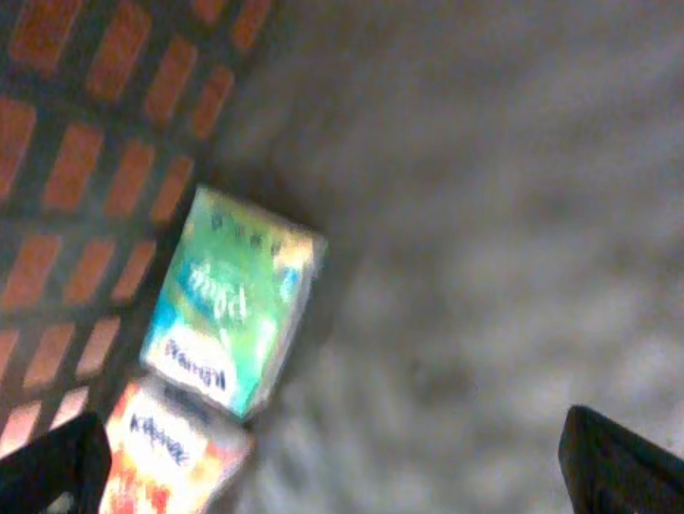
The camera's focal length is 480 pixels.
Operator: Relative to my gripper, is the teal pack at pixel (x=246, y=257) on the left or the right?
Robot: left
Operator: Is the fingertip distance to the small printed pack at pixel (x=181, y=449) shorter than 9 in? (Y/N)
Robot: Y
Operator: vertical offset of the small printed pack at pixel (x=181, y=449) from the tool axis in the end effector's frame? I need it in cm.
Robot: down by 7
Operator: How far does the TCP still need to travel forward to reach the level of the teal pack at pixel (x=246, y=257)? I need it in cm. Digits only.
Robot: 9
